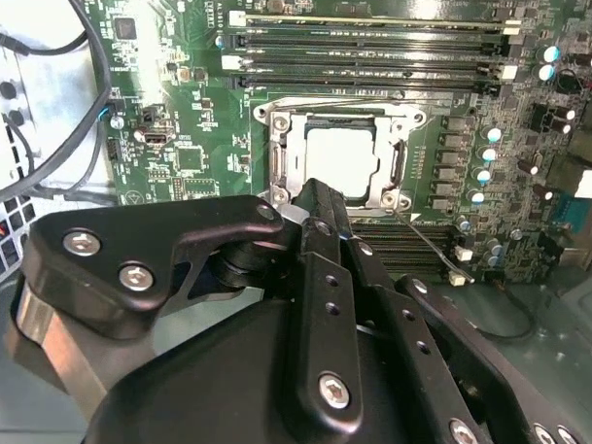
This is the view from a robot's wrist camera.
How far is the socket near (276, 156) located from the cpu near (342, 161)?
41 millimeters.
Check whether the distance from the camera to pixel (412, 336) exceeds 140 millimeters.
No.
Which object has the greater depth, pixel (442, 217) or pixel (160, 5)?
Pixel (442, 217).
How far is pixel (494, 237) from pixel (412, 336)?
219 millimeters.
